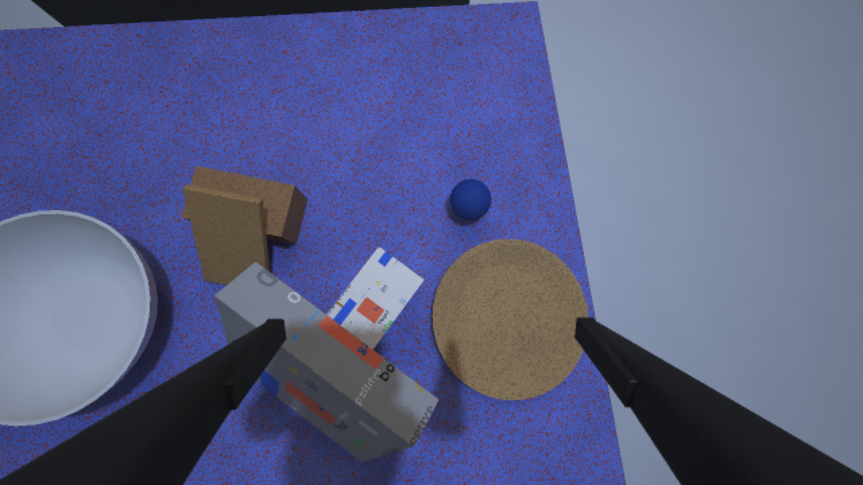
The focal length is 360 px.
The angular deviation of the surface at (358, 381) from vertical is 60 degrees.
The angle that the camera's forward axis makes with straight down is 10 degrees.
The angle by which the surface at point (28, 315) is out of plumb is 57 degrees.
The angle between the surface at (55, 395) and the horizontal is 53 degrees.
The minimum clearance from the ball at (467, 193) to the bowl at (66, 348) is 260 millimetres.
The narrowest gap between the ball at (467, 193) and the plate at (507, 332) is 24 millimetres.
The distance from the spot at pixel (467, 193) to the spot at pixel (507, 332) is 139 millimetres.
